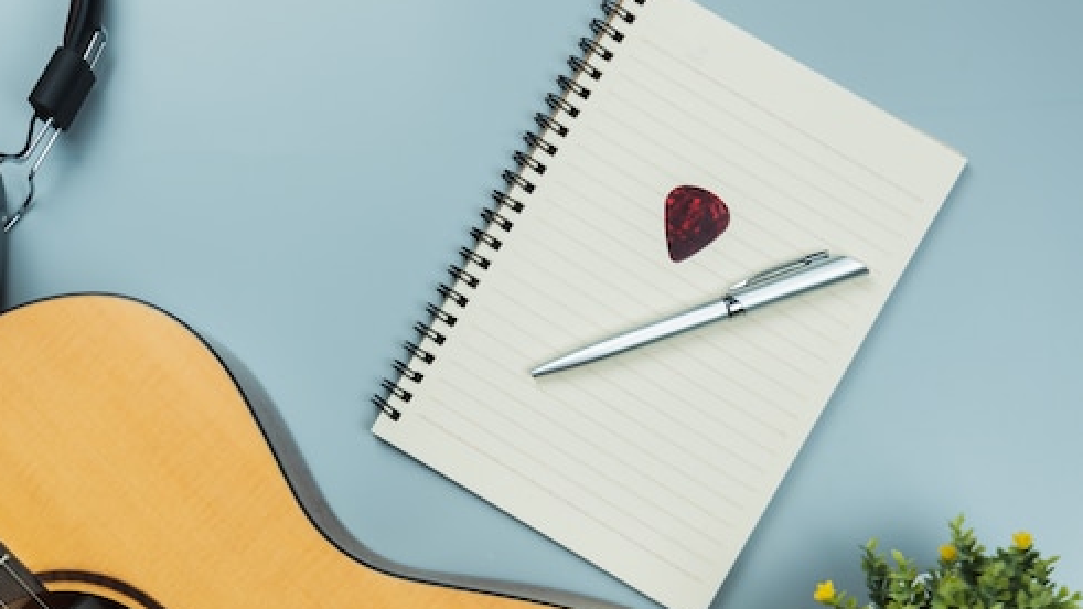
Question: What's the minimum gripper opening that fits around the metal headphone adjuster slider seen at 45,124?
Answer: Somewhere near 1.8 centimetres.

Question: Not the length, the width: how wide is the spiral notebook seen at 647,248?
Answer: Looks like 15.5 centimetres.

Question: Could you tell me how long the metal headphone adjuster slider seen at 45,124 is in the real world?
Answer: Estimated 8.6 centimetres.

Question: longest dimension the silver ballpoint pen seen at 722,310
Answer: That's around 13.6 centimetres.

